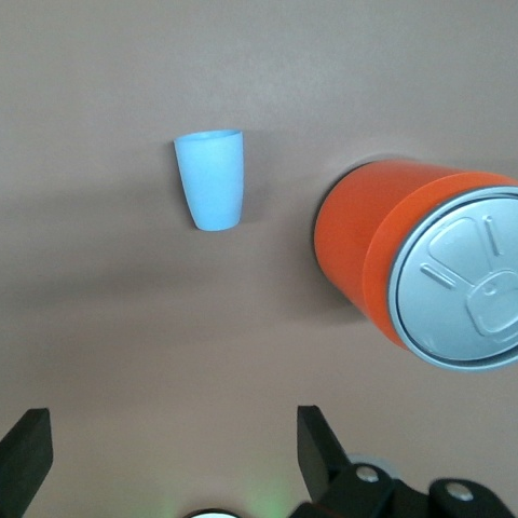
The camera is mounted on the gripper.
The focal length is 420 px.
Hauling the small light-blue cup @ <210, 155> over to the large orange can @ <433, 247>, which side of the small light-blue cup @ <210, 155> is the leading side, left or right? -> right
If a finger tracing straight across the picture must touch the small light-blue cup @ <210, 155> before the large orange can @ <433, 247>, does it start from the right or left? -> left
